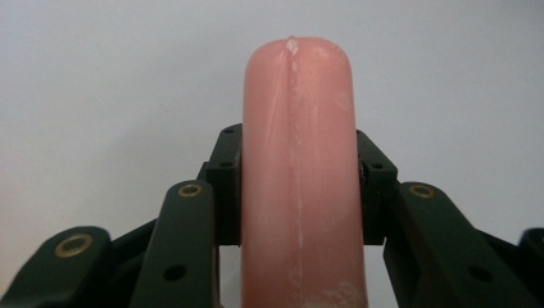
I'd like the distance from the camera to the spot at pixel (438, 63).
It's about 0.198 meters away.

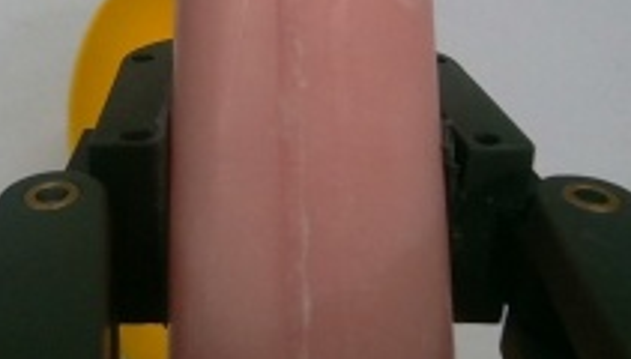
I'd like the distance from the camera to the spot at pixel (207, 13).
It's about 0.079 meters away.

